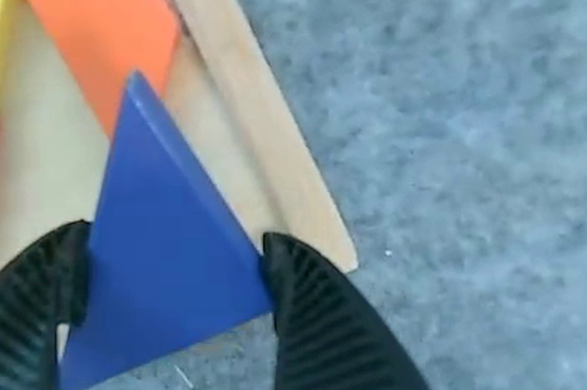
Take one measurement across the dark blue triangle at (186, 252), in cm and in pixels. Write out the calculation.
Real size: about 3.1 cm
Edges: (92, 231), (261, 269)
Size in pixels = sqrt((261 - 92)^2 + (269 - 231)^2) = 173 px
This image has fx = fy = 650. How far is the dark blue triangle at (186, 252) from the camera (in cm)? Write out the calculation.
Distance from the camera = focal length * real size / size in pixels = 650 * 3.1 / 173 = 11.6 cm
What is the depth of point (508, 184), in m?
0.131
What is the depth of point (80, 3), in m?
0.130
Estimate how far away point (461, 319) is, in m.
0.141
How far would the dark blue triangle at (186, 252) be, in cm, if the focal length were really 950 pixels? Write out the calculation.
Distance from the camera = focal length * real size / size in pixels = 950 * 3.1 / 173 = 17.0 cm
